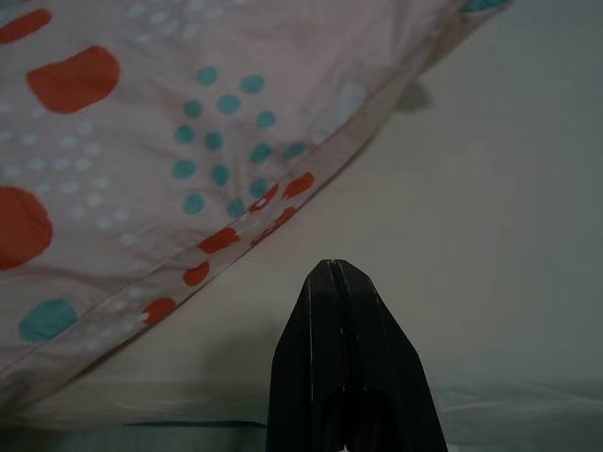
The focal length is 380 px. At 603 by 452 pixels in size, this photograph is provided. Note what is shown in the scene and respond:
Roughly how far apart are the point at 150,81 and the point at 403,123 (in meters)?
0.245

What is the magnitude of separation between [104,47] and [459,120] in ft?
1.092

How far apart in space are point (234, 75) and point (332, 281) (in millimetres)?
207

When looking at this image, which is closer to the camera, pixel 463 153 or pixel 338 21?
pixel 338 21

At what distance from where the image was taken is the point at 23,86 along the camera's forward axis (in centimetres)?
26.6

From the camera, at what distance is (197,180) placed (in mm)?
261

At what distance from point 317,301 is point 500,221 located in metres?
0.312

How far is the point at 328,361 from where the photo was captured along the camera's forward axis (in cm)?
7.2

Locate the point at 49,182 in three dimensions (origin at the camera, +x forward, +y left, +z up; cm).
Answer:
(24.1, 15.8, 2.4)

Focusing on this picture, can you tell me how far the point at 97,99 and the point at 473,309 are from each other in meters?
0.320

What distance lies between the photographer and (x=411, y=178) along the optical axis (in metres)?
0.365

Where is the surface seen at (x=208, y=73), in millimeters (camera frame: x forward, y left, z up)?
(260, 62, 100)

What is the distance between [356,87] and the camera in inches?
10.57

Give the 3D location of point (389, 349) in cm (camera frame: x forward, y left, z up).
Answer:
(7.5, -1.8, -2.5)

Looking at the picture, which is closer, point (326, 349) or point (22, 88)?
point (326, 349)

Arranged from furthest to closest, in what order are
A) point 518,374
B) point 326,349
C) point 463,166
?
1. point 463,166
2. point 518,374
3. point 326,349

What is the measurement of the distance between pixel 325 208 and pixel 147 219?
0.157 meters

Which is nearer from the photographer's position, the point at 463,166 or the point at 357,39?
the point at 357,39

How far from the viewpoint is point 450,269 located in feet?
1.055

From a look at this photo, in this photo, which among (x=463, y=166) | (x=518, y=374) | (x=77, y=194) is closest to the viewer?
(x=77, y=194)

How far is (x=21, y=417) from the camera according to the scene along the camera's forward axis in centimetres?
30.6

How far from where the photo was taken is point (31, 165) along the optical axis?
0.243 m

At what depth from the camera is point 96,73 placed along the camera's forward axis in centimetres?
26.8
